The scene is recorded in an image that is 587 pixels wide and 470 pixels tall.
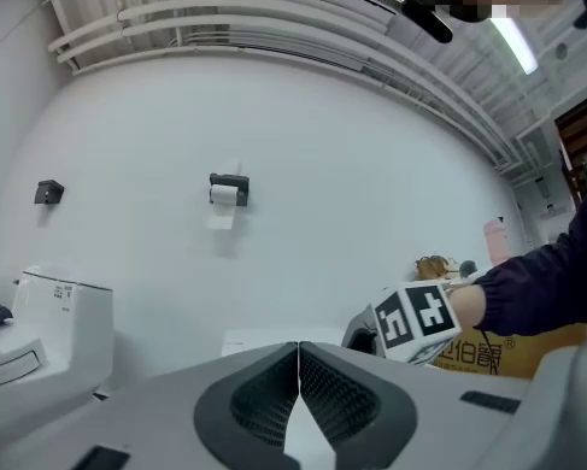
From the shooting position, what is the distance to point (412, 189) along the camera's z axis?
3.648ft

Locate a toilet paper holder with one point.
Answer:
(228, 191)

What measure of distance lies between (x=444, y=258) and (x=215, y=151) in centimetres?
140.9

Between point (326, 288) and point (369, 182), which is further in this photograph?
point (369, 182)

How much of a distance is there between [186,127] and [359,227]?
1090 mm

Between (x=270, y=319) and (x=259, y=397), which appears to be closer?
(x=259, y=397)

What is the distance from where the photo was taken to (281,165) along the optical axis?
3.007ft

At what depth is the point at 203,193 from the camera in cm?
78.2

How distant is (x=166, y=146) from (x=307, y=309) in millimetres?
1072

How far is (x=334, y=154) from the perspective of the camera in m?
1.022

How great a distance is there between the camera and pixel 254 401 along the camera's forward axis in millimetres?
56

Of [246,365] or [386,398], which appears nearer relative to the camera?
[386,398]

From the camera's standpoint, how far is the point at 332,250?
84.2cm

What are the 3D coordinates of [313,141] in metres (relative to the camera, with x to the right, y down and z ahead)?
(0.117, -0.549, 1.018)

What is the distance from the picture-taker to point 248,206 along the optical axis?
0.813m

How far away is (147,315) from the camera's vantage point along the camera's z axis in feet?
1.891

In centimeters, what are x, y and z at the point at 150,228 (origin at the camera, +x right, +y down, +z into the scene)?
(-62.2, -4.3, 68.2)

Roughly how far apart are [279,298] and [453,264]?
3.401 feet
